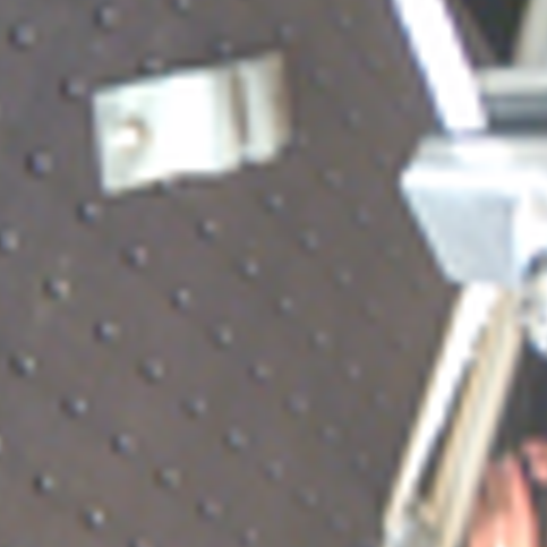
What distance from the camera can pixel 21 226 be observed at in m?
0.31

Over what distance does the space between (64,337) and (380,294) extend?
0.17 m

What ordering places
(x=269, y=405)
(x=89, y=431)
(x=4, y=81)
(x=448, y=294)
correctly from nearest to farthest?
(x=4, y=81) → (x=89, y=431) → (x=269, y=405) → (x=448, y=294)

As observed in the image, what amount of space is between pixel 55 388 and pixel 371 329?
165 millimetres

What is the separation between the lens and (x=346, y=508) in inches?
16.69

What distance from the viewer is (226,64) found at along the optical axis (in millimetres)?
362

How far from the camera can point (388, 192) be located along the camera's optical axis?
42.9 centimetres

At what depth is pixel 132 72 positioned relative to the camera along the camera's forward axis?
335 millimetres

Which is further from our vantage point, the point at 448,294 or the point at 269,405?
the point at 448,294

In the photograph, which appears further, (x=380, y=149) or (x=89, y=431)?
(x=380, y=149)

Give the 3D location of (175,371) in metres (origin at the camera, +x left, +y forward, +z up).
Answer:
(0.039, 0.357, -0.030)

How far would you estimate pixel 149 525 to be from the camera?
0.35 m

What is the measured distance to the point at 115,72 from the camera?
1.084 feet

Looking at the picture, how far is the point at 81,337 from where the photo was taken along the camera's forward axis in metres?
0.33

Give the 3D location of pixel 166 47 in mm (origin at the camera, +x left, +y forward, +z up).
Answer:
(42, 344, 66)

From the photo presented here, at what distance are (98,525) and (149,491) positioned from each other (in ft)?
0.08

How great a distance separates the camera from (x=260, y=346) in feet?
1.26

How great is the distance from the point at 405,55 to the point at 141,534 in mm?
213

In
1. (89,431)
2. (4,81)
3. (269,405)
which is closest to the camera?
(4,81)

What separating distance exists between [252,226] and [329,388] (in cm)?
7.3

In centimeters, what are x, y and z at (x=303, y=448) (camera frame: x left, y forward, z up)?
(-1.4, 40.3, -5.9)

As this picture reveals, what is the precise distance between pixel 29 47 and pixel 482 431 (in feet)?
1.00

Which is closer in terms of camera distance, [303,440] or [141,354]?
[141,354]
